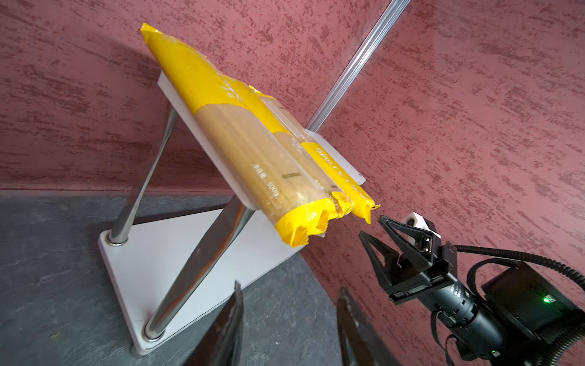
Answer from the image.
Prompt: depth check: the spot at (189, 100) vs the spot at (200, 174), which is farther
Answer in JSON.
Response: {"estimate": "spot at (200, 174)"}

Prompt: depth check: the spot at (318, 55) vs the spot at (282, 181), which is farther
Answer in JSON.
Response: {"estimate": "spot at (318, 55)"}

Prompt: depth check: the spot at (249, 97) vs the spot at (197, 204), which is farther
Answer in JSON.
Response: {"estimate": "spot at (197, 204)"}

Prompt: How far off is the spot at (528, 130) from whoever took this picture? (Unit: cm) Answer in JSON.
Response: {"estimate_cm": 48.8}

